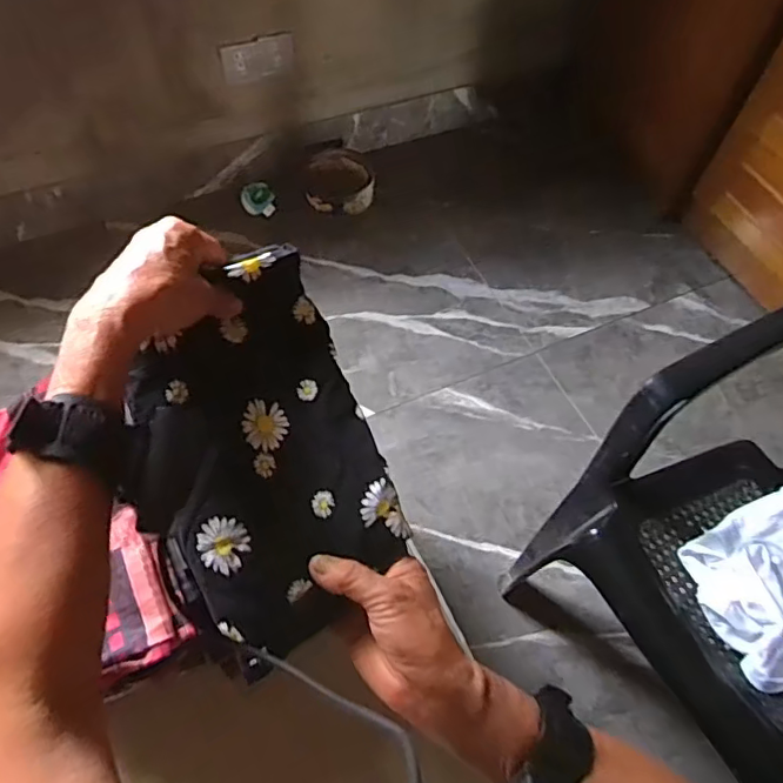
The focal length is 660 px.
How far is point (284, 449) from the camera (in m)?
0.43
